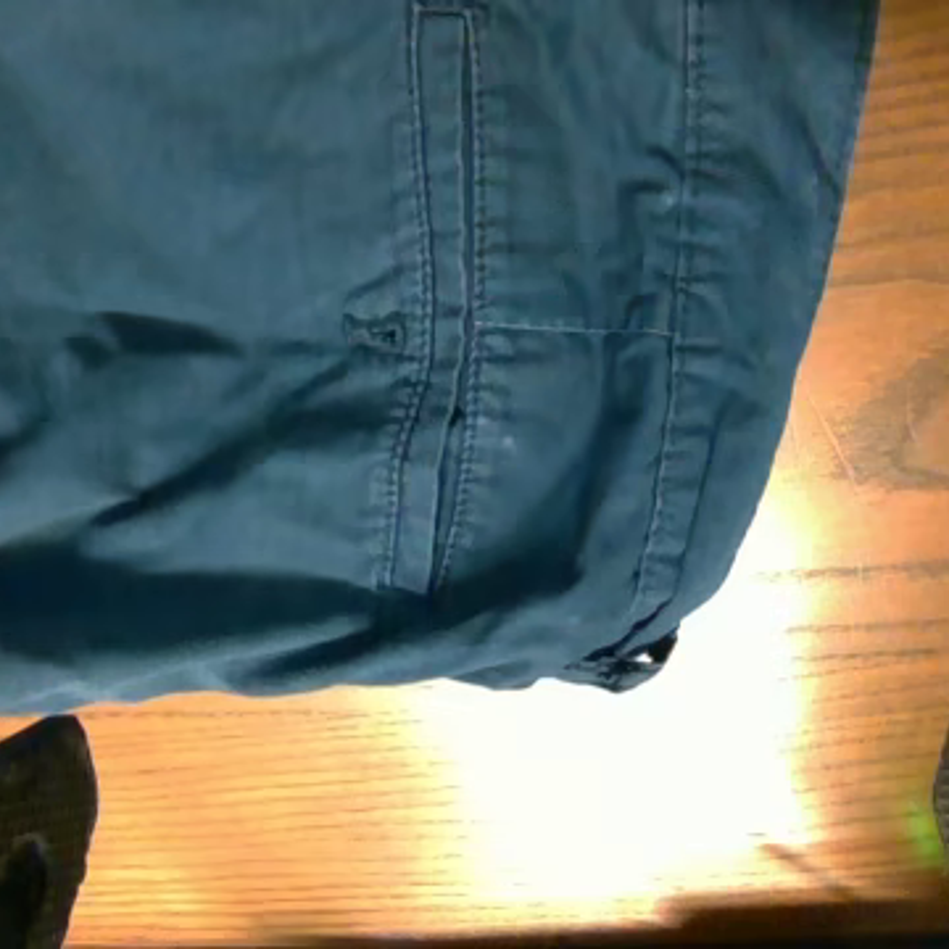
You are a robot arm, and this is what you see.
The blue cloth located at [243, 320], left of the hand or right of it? Left.
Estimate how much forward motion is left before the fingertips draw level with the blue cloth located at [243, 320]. 148mm.
